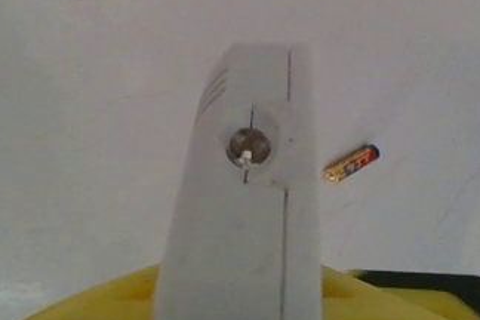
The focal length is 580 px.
> Pulled directly away from the camera, would the white remote @ (248,228) lead the way ahead of the lone battery @ (351,162)?
a. yes
b. no
b
> If the image's left-right axis were reversed, which side of the lone battery @ (351,162) would the white remote @ (248,228) be on: left or right?
a. right
b. left
a
> Suppose someone mistakenly exchanged the positions of the white remote @ (248,228) and the lone battery @ (351,162). Would the white remote @ (248,228) end up on the right or left of the lone battery @ (351,162) from this camera's view?
a. left
b. right
b
